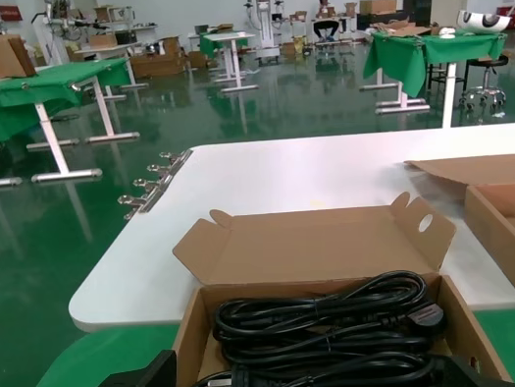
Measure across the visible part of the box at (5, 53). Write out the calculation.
Physical span ~ 26.6 cm
Edge pixels: (4, 34), (8, 76)
Apparent span = sqrt((8 - 4)**2 + (76 - 34)**2) = 42 px
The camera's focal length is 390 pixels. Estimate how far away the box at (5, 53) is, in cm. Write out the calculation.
Distance from the camera = focal length * physical span / apparent span = 390 * 26.6 / 42 = 247.0 cm
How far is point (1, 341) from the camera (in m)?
1.457
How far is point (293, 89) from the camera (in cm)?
463.8
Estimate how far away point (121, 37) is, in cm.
557.2
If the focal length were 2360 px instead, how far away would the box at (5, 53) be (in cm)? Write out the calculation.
Distance from the camera = focal length * physical span / apparent span = 2360 * 26.6 / 42 = 1494.7 cm
